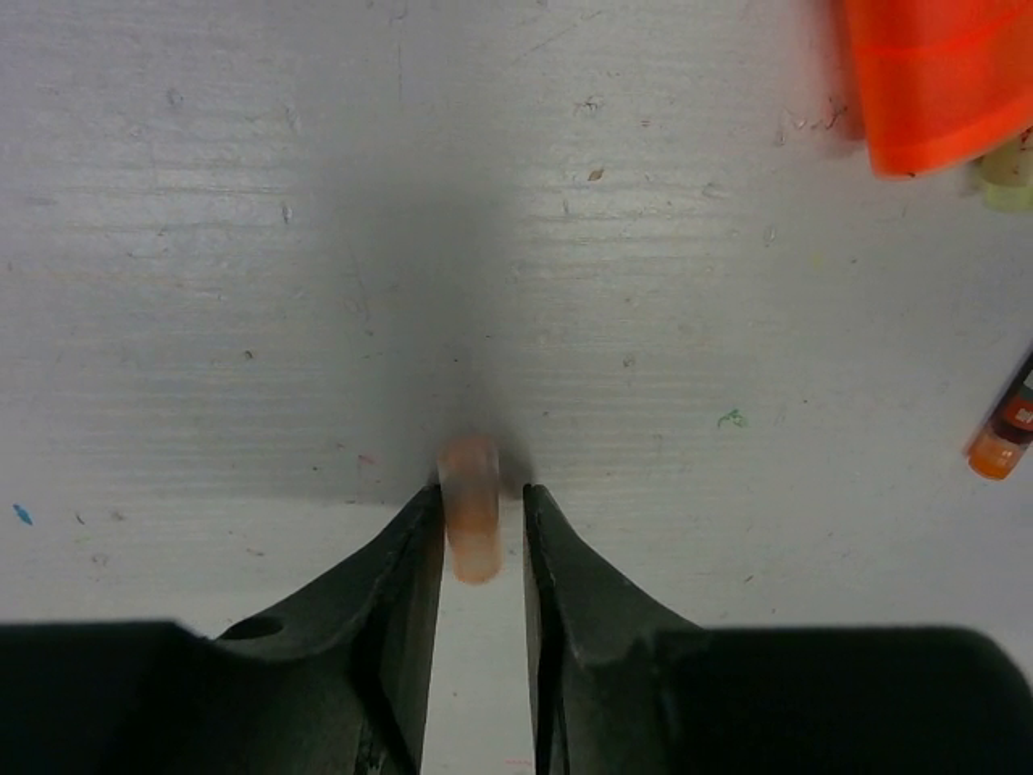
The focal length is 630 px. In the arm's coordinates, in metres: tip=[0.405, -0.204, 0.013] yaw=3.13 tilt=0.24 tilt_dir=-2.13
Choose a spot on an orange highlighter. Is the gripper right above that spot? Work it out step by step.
Orange highlighter: at (1003, 443)
Where the gripper would land: (491, 496)
Gap right in the image ≈ 0.131 m
Gap up in the image ≈ 0.005 m
Image right, in the arm's axes = (cos(yaw), sin(yaw)) = (cos(3.13), sin(3.13)) = (-1.000, 0.012)
Image up, in the arm's axes = (-sin(yaw), cos(yaw)) = (-0.012, -1.000)
Move = gap right · image right + gap up · image up = 0.131 · (-1.000, 0.012) + 0.005 · (-0.012, -1.000) = (-0.131, -0.003) m
Target = tip + move = (0.405, -0.204) + (-0.131, -0.003) = (0.274, -0.207) m
Distance to move = √((-0.131)² + (-0.003)²) = 0.131 m
Lined up (within 0.02 m)? 0.131 ≥ 0.02, so no
